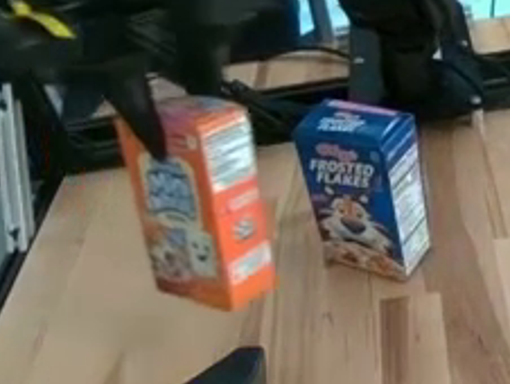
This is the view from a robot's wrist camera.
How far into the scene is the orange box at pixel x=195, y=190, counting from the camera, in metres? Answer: 0.432 metres
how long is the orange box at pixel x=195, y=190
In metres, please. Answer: 0.133 metres
